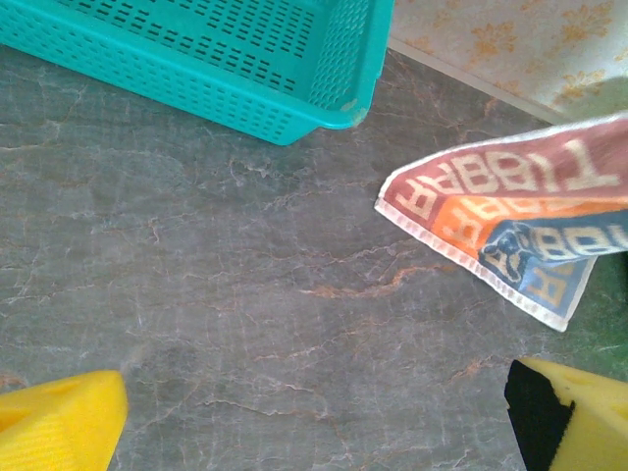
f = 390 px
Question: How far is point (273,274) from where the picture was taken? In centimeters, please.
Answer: Roughly 33.6 centimeters from the viewpoint.

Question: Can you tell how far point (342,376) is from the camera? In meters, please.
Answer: Its depth is about 0.330 meters.

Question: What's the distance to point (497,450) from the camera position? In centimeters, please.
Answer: 35.5 centimeters from the camera.

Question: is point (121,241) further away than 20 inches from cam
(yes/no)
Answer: No

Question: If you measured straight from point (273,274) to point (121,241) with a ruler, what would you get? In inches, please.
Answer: Straight line: 4.9 inches.

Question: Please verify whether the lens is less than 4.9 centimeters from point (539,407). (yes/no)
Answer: No

